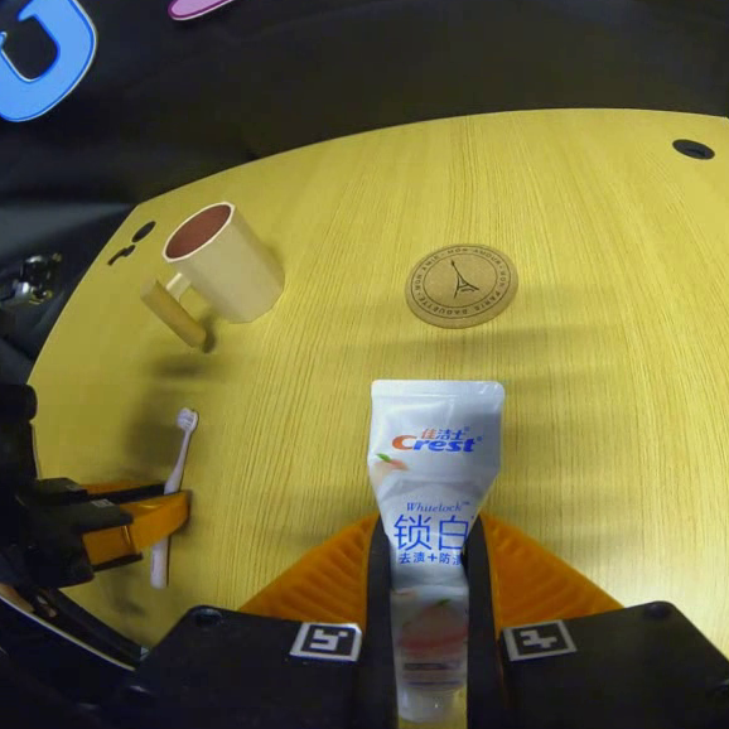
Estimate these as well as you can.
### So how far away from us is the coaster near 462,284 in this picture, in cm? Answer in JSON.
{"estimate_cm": 32.4}

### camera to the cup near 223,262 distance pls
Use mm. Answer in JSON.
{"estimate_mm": 298}

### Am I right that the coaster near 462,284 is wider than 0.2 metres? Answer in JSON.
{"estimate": false}

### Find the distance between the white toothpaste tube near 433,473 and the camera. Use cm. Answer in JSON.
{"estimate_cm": 13.1}

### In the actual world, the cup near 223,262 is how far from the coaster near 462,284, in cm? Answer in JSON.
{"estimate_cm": 19.7}

